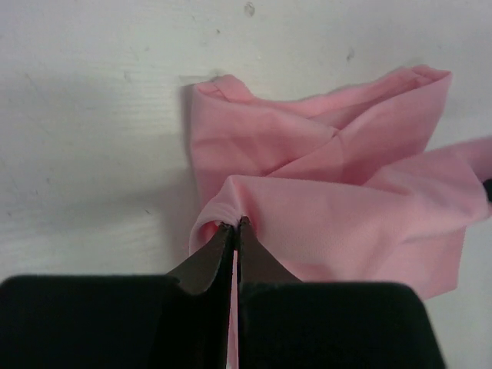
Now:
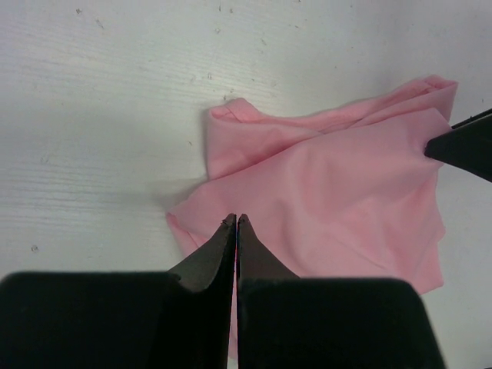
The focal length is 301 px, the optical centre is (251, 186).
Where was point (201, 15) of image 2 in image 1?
hidden
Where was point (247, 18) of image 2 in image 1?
hidden
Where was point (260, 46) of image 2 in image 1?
hidden
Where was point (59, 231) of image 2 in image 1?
out of view
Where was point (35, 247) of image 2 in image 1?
out of view
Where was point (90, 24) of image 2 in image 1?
out of view
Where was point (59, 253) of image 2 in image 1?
out of view
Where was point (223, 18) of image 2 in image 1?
hidden
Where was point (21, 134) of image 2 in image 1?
out of view
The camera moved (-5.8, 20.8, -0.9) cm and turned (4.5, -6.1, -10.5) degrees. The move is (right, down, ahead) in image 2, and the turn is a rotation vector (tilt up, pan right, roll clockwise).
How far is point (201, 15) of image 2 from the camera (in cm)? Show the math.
In image 1: hidden, so can't triangulate
Estimated depth ≈ 19.7 cm
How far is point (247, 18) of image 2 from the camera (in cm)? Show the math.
In image 1: hidden, so can't triangulate
Estimated depth ≈ 20.7 cm
